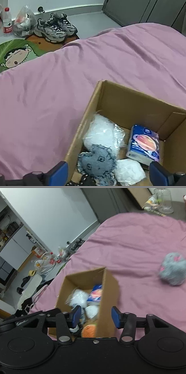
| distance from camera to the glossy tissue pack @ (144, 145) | 26 centimetres |
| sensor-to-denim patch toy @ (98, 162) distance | 24 centimetres |
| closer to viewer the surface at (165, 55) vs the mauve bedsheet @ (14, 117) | the mauve bedsheet @ (14, 117) |
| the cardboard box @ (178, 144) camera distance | 25 centimetres |
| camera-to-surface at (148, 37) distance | 55 centimetres |
